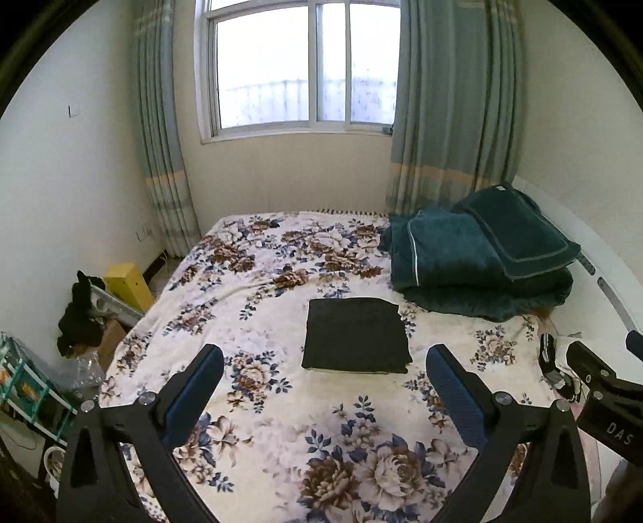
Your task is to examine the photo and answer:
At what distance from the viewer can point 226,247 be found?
3.858 ft

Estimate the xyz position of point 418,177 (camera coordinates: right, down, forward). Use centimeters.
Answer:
(58.0, -59.6, 136.1)

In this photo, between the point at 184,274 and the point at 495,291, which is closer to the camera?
the point at 495,291

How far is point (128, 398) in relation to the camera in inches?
21.00

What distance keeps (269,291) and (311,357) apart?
1.200ft

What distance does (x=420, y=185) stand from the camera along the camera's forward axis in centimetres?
141.1

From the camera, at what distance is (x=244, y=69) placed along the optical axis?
124.3cm

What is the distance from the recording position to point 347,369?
65.3 cm

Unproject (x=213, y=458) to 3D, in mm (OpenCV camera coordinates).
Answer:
(-278, 462, 447)

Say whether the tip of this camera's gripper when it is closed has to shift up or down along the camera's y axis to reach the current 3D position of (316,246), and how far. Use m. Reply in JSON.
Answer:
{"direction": "up", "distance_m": 0.167}

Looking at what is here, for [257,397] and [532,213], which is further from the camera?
[532,213]

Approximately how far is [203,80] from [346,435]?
7.005 feet

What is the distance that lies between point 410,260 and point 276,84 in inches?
58.97

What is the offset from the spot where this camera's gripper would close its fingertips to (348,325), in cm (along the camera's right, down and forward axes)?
(7.3, 11.6, 58.7)

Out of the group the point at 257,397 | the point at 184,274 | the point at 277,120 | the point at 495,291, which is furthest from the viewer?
the point at 277,120

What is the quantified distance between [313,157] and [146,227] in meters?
1.474

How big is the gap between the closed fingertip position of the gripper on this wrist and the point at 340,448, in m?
0.541

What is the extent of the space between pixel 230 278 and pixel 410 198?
3.819ft

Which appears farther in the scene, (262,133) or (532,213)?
(262,133)

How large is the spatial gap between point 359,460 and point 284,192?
1.586 metres

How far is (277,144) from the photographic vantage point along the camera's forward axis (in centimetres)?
142.5

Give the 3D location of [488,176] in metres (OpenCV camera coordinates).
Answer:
(1.081, -0.643, 1.271)

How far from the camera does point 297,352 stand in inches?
28.77

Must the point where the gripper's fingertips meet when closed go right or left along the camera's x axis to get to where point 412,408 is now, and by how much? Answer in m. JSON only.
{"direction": "right", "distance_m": 0.244}

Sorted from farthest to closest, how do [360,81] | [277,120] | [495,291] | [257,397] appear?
[277,120]
[360,81]
[495,291]
[257,397]

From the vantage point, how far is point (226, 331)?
0.781 meters

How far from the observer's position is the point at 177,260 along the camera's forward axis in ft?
6.315
